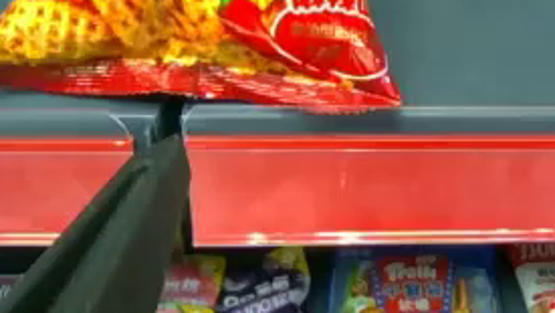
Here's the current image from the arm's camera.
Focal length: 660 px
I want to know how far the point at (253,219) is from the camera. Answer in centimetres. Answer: 25 cm
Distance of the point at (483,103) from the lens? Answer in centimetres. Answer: 23 cm
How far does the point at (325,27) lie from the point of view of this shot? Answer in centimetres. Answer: 23 cm
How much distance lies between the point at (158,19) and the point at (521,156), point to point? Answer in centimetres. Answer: 13 cm
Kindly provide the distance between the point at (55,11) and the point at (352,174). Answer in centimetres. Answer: 11 cm
